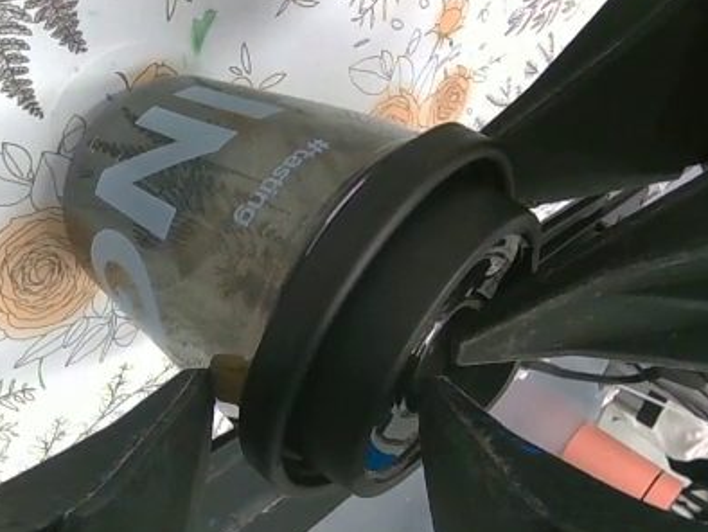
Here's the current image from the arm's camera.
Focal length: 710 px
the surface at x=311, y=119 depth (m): 0.15
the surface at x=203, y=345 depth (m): 0.14
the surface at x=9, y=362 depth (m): 0.20
